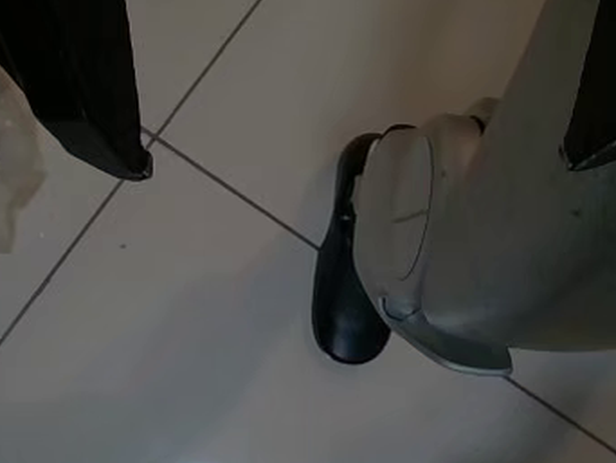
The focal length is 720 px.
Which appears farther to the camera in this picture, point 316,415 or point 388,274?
point 316,415

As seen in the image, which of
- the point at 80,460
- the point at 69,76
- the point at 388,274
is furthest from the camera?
the point at 80,460

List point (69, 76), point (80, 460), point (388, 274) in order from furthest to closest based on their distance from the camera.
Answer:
1. point (80, 460)
2. point (388, 274)
3. point (69, 76)

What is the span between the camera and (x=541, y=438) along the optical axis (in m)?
0.57

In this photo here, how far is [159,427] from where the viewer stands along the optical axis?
0.55 meters

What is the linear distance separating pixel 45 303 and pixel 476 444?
1.183ft

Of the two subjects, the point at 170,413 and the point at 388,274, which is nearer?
the point at 388,274

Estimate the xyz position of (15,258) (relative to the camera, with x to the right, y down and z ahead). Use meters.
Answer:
(-0.233, 0.022, 0.558)

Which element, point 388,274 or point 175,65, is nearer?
point 388,274

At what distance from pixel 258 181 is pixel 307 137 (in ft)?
0.18

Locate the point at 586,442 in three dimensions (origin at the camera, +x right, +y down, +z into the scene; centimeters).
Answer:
(22.5, 17.1, 57.4)

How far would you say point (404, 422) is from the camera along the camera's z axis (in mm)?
566

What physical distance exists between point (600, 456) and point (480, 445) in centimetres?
10.0

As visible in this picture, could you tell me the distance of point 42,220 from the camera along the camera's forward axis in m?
0.56

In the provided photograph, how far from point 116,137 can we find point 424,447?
514 millimetres

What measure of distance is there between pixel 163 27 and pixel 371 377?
33.9cm

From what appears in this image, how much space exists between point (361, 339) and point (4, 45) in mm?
496

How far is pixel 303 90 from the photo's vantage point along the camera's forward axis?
60.7 centimetres

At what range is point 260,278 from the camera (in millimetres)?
577

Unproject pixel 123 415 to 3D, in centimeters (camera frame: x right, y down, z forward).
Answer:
(-14.6, 14.5, 55.1)

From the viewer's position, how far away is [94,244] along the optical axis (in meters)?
0.57

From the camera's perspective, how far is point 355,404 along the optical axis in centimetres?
56.6

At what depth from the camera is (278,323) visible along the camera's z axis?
572 mm
